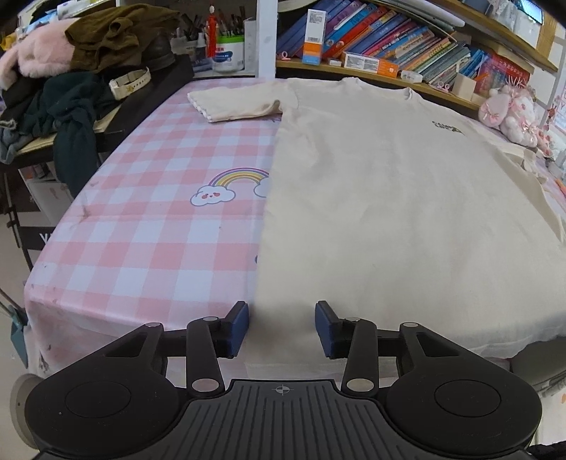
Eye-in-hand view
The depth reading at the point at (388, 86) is 547 mm.
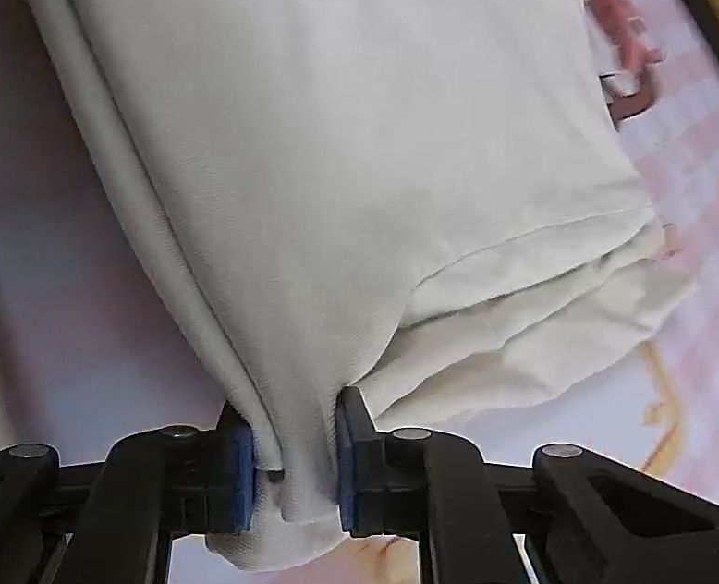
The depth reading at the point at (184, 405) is 192 mm.
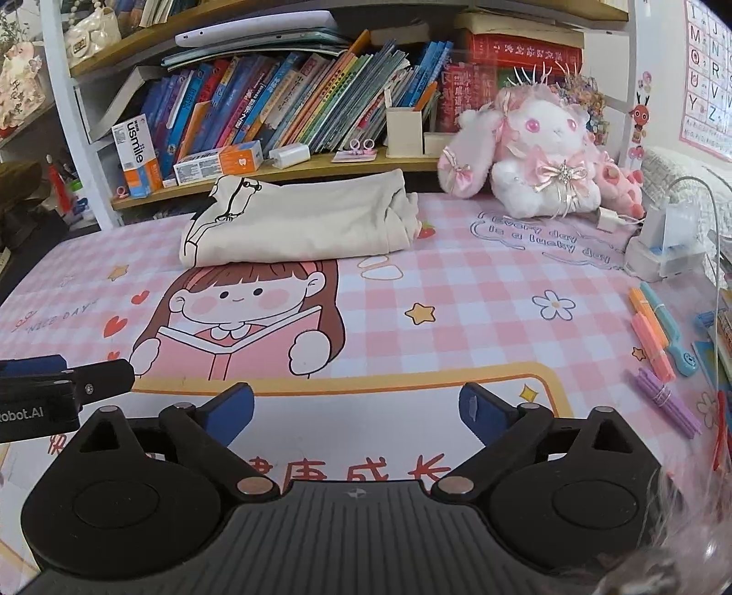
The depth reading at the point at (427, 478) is 177 mm.
